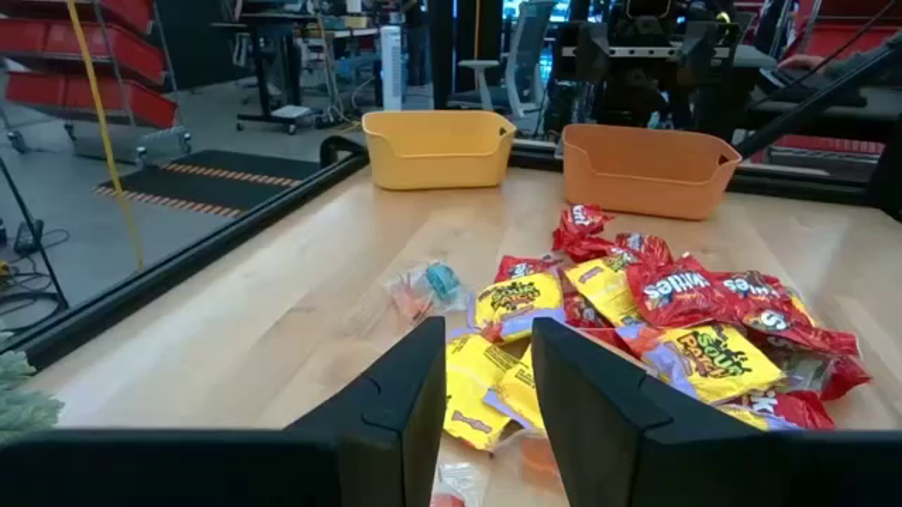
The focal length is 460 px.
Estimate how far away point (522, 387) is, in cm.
27.6
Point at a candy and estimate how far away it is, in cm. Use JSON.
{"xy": [477, 361], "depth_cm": 29.9}
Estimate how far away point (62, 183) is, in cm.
302.7
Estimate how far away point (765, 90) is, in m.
1.030
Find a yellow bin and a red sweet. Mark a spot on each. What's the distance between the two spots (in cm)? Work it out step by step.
Yellow bin: pixel (415, 161), depth ≈ 58.7 cm
Red sweet: pixel (681, 296), depth ≈ 31.3 cm
Difference across the image ≈ 25.6 cm
Depth difference = 58.7 - 31.3 = 27.4 cm
Total distance = √(difference across the image² + depth difference²) = √(25.6² + 27.4²) = 37.5 cm
